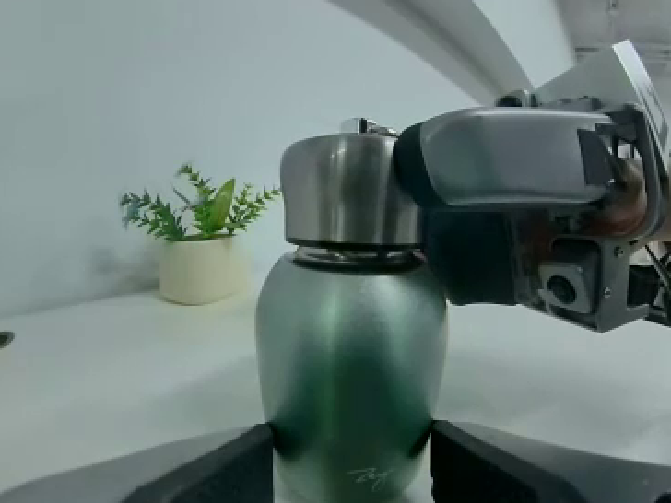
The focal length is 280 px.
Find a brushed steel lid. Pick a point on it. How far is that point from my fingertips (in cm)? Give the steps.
Where the fingertips would meet: pixel (368, 421), depth ≈ 11.0 cm
Brushed steel lid: pixel (343, 196), depth ≈ 6.9 cm
Forward = object depth − fingertip depth = 6.9 − 11.0 = -4.1 cm
Right of the fingertips ≈ -0.9 cm
Down from the fingertips ≈ -7.8 cm
Straight-line distance = √(forward² + right² + down²) = √((-4.1)² + (-0.9)² + (-7.8)²) = 8.9 cm
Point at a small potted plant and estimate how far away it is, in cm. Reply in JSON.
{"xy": [200, 268], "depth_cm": 32.0}
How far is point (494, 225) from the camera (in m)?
0.151
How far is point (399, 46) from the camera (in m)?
0.581
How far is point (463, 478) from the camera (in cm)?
6.9
